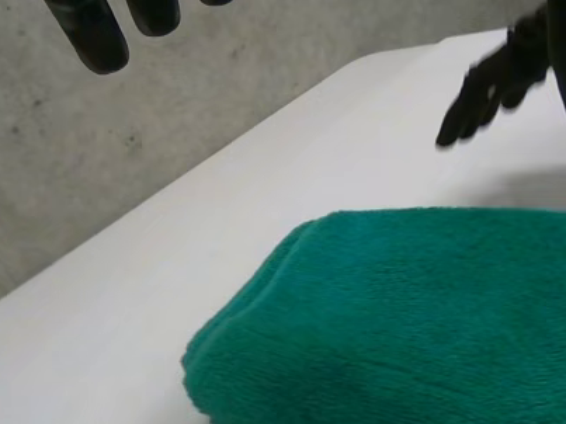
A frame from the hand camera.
[request] distance camera the surface at <511, 13>
Give it in inches.
[reply] Around 49.5 in.
[request] Which is further into the scene, the surface at <365, 132> or the surface at <124, 146>?
[reply] The surface at <124, 146> is further.
[request] Work out whether the surface at <232, 417> or the surface at <135, 148> is the more distant one.
[reply] That's the surface at <135, 148>.
